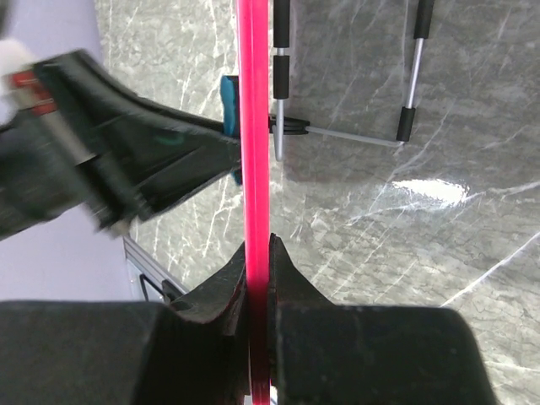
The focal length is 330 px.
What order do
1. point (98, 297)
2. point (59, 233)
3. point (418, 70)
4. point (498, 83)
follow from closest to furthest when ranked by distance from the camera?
1. point (498, 83)
2. point (418, 70)
3. point (59, 233)
4. point (98, 297)

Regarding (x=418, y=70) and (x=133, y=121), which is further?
(x=418, y=70)

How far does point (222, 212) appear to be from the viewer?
492 millimetres

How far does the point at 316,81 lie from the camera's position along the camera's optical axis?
31.5cm

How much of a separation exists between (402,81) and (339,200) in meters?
0.127

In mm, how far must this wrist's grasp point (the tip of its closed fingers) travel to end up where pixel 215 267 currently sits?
429

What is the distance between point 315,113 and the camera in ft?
1.072

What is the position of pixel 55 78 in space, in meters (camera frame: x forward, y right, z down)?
(0.166, -0.112, -0.062)

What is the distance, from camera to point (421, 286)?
0.303m

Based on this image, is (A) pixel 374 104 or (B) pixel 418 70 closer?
(B) pixel 418 70

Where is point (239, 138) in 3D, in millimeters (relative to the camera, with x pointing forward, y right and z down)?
(220, -25, -41)

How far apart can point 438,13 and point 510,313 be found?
0.762 feet

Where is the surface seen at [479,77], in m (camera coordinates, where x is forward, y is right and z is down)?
(0.225, 0.139, -0.085)

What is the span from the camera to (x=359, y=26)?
272mm

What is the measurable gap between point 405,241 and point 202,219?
337mm

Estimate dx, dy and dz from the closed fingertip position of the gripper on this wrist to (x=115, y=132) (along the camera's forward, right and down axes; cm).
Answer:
(3.6, -8.6, -5.7)

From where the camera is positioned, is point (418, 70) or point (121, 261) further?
point (121, 261)

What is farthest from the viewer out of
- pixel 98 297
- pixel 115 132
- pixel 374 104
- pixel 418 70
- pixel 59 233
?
pixel 98 297

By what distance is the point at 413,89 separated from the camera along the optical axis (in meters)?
0.256

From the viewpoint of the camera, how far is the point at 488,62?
21.9 cm

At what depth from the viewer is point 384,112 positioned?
0.278 m

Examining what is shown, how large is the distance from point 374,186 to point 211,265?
349mm

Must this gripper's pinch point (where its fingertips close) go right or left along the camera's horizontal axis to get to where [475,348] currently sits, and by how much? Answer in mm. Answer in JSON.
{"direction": "right", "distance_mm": 25}

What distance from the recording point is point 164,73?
490 millimetres

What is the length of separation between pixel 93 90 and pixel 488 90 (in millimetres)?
247

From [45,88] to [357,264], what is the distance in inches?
11.70

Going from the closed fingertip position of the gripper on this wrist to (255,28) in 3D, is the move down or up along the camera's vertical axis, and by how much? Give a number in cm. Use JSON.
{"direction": "up", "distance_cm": 5.7}
